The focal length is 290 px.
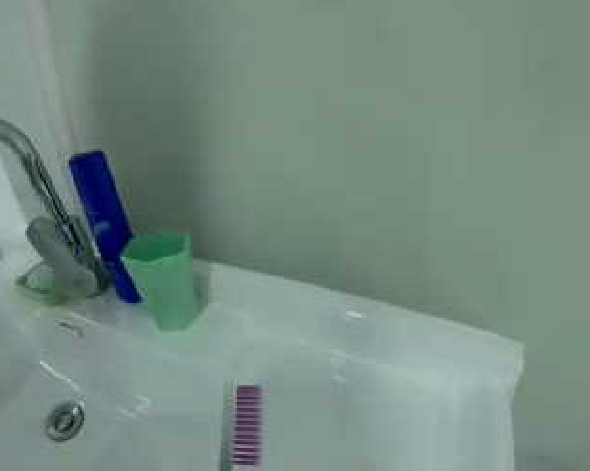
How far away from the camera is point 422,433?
0.209m

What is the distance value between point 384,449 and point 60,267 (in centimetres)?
36.4

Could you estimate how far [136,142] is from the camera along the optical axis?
459mm

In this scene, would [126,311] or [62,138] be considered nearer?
[126,311]

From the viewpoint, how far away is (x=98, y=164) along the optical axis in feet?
0.801

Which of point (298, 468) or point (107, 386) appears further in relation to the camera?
point (107, 386)

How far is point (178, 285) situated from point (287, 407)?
155mm

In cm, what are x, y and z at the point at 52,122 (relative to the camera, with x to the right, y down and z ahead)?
(-45.3, -26.5, 46.5)

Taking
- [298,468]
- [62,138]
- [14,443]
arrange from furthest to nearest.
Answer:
[62,138], [14,443], [298,468]

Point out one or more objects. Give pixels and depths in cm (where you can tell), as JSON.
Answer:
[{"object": "white ceramic sink counter", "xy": [388, 372], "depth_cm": 26.4}, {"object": "purple-bristled white plastic toothbrush", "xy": [243, 420]}]

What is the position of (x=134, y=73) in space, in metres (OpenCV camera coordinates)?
(-0.228, -0.270, 0.408)

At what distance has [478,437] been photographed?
195 millimetres

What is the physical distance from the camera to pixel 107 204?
0.257 metres

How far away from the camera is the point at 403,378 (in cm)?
25.9

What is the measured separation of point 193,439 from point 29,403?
307 mm

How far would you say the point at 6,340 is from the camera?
0.342 meters

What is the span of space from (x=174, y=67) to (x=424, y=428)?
1.707 feet

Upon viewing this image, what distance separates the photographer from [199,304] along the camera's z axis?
12.25 inches
